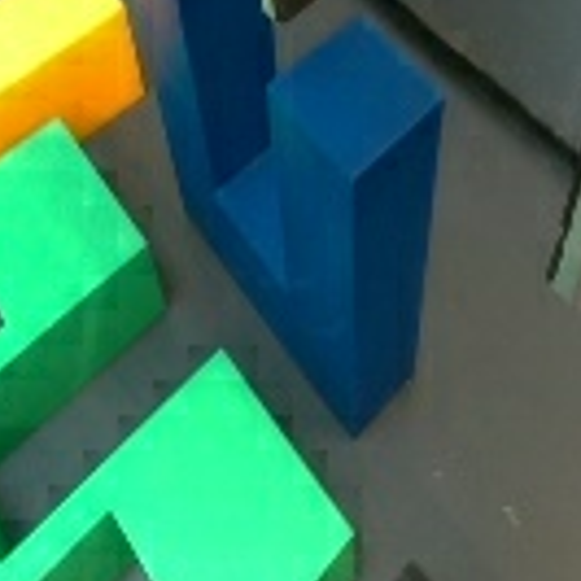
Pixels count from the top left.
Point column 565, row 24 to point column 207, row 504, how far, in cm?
Somewhere around 20.1 centimeters.
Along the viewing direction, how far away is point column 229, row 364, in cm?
Looks like 21.2 centimeters.
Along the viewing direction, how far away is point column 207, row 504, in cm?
Depth: 19.4 centimeters.
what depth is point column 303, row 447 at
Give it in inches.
Looks like 9.1 inches.
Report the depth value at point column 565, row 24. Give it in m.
Estimated at 0.269 meters.
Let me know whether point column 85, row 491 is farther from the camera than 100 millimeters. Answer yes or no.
Yes
